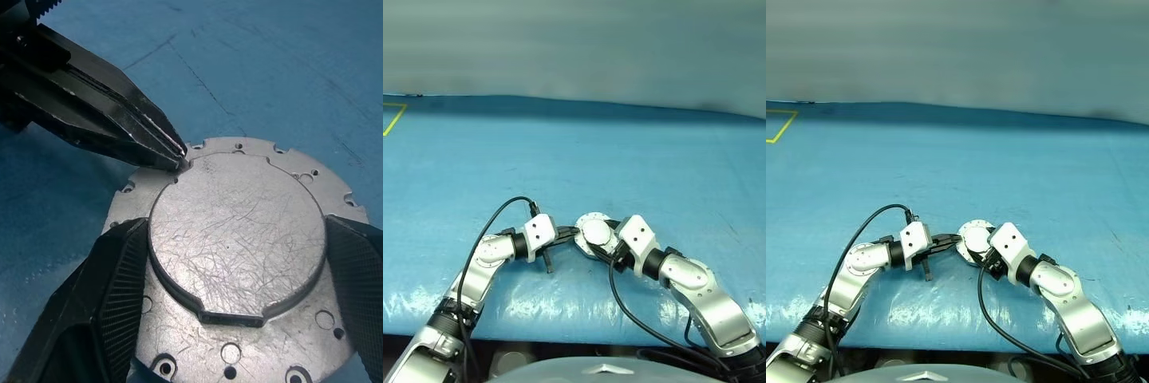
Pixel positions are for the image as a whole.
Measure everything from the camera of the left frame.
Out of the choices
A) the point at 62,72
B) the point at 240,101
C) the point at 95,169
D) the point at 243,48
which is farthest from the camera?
the point at 243,48

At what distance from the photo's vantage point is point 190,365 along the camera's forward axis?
0.078 metres

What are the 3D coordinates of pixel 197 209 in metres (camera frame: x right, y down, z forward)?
(0.002, 0.006, 0.103)

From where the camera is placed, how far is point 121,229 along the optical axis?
0.088 metres

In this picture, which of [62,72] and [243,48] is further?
[243,48]

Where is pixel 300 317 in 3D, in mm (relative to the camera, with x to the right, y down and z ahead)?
(30, 34, 85)

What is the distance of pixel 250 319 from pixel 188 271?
0.069 ft

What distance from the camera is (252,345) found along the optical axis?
8.0 centimetres

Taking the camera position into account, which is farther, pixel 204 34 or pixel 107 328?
pixel 204 34

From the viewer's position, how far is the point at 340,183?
0.113m

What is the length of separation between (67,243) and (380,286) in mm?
111

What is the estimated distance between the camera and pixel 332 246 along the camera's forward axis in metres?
0.093

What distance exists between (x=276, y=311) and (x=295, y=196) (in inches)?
1.53

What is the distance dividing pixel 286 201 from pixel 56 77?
8.7 cm

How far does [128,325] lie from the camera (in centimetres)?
7.6

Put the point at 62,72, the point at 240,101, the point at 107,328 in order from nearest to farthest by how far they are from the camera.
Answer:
the point at 107,328 < the point at 62,72 < the point at 240,101

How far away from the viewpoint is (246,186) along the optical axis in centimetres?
10.7

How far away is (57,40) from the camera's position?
0.113m

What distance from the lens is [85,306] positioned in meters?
0.061

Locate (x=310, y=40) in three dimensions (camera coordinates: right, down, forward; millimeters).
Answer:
(93, -118, 242)

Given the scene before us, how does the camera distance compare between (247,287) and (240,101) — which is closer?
(247,287)

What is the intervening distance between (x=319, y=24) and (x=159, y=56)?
14.4cm

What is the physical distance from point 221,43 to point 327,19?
10.9cm
